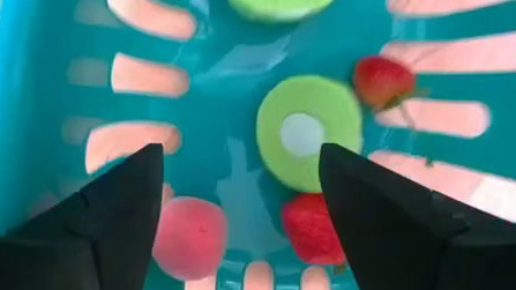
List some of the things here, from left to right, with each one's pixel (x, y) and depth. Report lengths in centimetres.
1. pink peach: [192, 232], 14.2 cm
2. green tape roll: [303, 113], 15.0 cm
3. red strawberry: [306, 221], 14.1 cm
4. red strawberry: [381, 82], 16.2 cm

